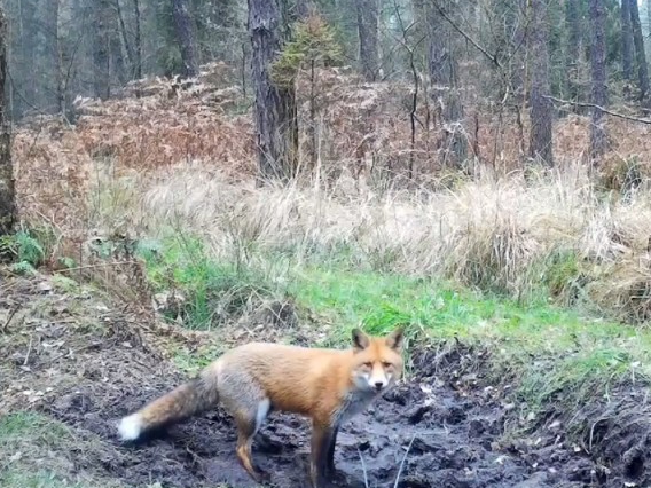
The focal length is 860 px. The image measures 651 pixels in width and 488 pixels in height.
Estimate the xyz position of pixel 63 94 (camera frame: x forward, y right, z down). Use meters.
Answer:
(13.36, -3.99, -2.28)

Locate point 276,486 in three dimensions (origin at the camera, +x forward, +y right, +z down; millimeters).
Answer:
(5094, -286, 1430)

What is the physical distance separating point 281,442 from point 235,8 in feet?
74.9

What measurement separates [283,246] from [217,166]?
333 cm

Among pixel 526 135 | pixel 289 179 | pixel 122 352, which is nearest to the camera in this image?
pixel 122 352

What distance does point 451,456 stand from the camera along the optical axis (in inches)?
218

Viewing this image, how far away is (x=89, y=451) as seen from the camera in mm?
4857

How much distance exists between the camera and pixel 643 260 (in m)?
7.73

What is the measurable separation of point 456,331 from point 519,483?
207 cm

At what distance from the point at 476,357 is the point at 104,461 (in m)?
3.06

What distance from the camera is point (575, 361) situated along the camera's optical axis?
6.03 metres

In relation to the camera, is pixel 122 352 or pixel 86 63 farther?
pixel 86 63

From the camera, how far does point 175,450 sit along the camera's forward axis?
5275 millimetres

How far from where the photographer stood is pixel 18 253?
7.29 meters

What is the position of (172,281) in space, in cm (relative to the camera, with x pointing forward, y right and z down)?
(784, -138, 34)

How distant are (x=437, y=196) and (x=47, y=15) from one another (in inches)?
1146

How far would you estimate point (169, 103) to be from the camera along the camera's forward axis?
15862 millimetres

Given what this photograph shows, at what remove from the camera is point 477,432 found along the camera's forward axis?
19.5ft

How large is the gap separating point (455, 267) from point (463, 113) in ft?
19.9

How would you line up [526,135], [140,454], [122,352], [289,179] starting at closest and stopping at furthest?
1. [140,454]
2. [122,352]
3. [289,179]
4. [526,135]

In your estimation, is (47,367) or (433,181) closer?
(47,367)

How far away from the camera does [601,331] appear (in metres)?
6.87
